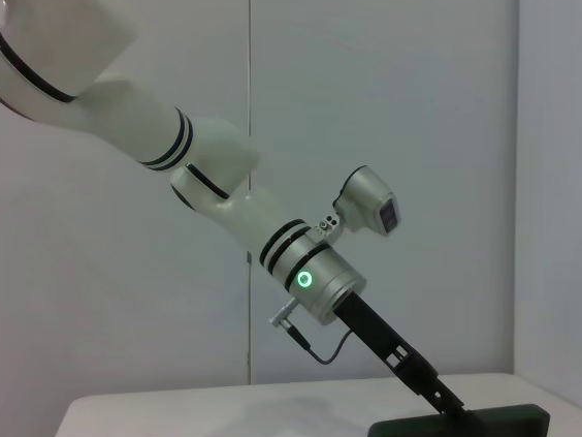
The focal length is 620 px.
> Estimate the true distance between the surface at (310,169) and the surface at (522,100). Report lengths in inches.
Close to 11.8 inches.
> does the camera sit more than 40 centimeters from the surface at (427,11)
Yep
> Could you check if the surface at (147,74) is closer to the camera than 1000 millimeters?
Yep
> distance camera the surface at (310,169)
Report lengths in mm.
Roughly 810 millimeters from the viewpoint.
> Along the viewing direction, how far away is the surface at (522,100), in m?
Roughly 0.835 meters from the viewpoint.
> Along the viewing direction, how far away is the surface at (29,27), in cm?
37.4 centimeters or so.
